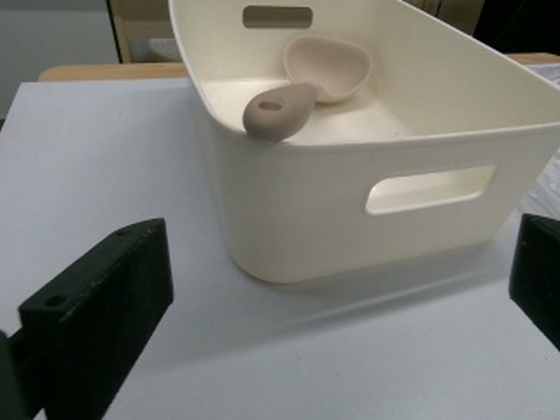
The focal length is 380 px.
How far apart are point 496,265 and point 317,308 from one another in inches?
4.72

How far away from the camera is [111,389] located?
75 mm

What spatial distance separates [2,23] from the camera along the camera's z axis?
1146 millimetres

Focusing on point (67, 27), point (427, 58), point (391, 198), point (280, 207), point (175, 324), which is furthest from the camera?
point (67, 27)

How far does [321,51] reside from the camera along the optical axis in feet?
1.239

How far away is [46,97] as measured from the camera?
347 mm

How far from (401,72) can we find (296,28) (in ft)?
0.371

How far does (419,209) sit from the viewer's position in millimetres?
184

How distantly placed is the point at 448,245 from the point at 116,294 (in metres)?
0.196

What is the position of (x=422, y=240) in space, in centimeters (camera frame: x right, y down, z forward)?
(7.9, 1.7, 20.7)

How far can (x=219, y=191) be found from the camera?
0.190 m

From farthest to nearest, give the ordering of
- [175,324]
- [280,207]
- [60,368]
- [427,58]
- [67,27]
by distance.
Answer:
[67,27] → [427,58] → [175,324] → [280,207] → [60,368]

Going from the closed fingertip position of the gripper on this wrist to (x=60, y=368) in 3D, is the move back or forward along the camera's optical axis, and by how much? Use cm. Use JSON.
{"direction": "back", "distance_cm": 4.9}

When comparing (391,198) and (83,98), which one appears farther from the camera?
(83,98)

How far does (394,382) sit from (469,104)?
204mm

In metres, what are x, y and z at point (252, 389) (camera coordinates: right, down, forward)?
(-0.012, 0.079, 0.167)

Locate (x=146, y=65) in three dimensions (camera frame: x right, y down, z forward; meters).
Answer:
(-0.160, -0.173, 0.463)

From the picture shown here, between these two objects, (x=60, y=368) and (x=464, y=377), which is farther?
(x=464, y=377)

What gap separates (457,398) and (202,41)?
0.341 metres

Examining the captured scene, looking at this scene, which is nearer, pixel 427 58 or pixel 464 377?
pixel 464 377

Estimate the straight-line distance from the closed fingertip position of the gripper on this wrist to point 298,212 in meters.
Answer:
0.054

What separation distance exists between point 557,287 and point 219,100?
0.329 m

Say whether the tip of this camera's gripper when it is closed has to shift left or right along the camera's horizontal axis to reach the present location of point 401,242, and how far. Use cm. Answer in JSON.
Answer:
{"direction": "right", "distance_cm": 5.0}

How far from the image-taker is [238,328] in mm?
189

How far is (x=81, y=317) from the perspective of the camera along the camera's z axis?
0.218 feet

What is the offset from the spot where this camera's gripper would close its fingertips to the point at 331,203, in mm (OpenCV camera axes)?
(7, -10, 53)

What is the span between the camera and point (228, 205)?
0.182 metres
